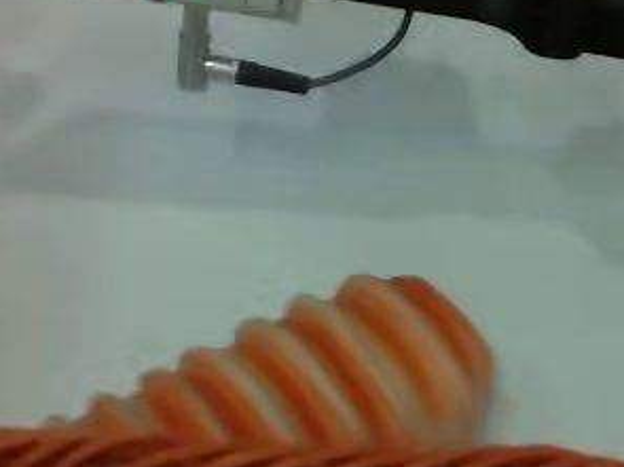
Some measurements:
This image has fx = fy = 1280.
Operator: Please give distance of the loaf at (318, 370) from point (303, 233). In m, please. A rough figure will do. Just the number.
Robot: 0.12
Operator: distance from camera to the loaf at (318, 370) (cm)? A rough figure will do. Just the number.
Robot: 34
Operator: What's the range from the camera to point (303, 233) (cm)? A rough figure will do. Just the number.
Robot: 46
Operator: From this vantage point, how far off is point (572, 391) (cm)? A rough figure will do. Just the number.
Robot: 39
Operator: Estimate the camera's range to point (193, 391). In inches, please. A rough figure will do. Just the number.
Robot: 13
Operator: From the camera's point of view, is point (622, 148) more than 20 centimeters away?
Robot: yes
